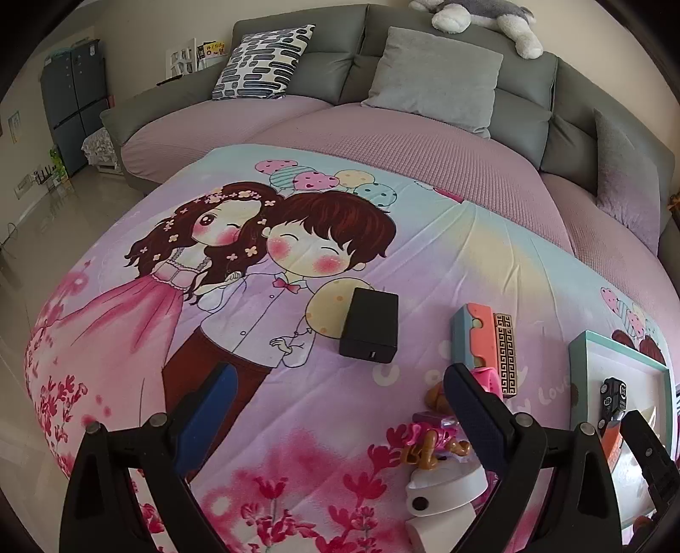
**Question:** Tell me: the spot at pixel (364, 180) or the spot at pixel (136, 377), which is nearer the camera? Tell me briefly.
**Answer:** Should be the spot at pixel (136, 377).

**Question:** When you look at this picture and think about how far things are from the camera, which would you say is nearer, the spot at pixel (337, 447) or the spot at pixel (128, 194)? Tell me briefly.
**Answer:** The spot at pixel (337, 447) sits closer.

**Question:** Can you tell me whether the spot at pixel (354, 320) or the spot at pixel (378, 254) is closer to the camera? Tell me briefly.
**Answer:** The spot at pixel (354, 320) is closer.

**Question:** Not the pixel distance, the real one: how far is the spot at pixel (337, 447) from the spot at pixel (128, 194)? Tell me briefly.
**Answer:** Just about 141.8 cm.

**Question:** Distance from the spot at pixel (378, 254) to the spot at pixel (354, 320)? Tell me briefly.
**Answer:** Just about 9.6 cm.

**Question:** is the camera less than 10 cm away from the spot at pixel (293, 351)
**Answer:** no

